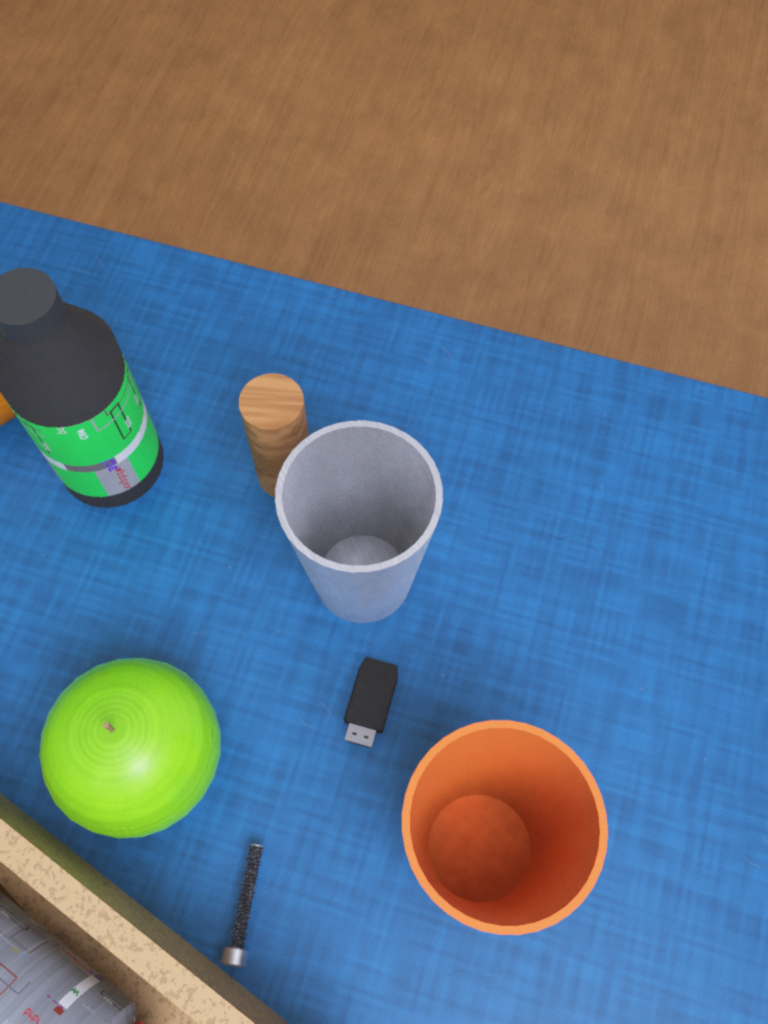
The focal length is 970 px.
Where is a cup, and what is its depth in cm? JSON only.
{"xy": [359, 514], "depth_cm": 51.5}
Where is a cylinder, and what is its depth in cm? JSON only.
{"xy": [272, 424], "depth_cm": 47.5}
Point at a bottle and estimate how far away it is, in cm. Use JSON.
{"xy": [75, 393], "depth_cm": 44.5}
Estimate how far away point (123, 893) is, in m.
0.456
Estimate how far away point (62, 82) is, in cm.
152.4
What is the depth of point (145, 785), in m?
0.418
